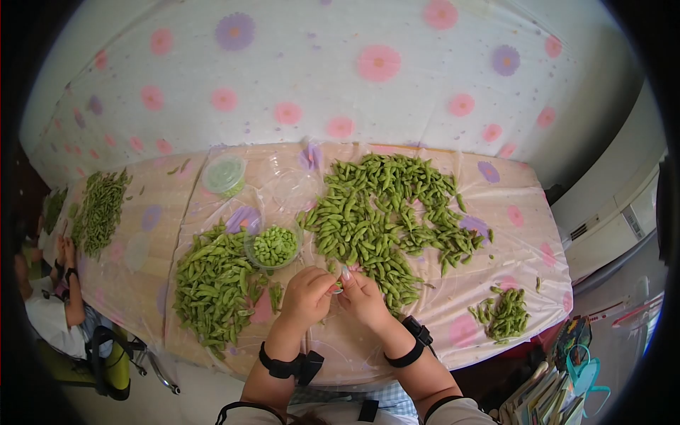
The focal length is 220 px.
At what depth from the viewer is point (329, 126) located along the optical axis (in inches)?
21.95

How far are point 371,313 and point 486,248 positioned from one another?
0.37m

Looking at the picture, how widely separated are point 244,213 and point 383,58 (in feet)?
1.56

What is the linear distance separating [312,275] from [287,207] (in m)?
0.23

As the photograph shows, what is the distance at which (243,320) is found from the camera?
14.14 inches

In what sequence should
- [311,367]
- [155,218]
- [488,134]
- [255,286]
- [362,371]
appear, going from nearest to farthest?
[311,367], [362,371], [255,286], [155,218], [488,134]

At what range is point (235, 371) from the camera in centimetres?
31.2

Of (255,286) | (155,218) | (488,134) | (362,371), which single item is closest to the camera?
(362,371)

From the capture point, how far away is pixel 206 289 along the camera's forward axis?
1.159ft

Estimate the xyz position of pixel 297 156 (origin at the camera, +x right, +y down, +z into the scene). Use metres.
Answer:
(-0.121, -0.144, 0.563)

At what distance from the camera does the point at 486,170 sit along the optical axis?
1.969 ft

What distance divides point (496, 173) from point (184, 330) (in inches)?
38.72

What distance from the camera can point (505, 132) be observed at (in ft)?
1.73

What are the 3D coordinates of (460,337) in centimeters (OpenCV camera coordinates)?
(25.4, 27.3, 35.9)

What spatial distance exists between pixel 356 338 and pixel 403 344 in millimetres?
106

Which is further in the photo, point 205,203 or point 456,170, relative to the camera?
point 456,170

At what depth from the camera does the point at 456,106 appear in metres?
0.48

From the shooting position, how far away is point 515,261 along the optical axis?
1.444ft

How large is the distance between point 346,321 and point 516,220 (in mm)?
567

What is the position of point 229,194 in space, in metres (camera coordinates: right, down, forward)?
(-0.279, -0.040, 0.485)

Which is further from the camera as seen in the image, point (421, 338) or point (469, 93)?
point (469, 93)

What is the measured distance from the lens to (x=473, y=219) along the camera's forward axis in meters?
0.49

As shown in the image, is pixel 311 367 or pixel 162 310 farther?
pixel 162 310
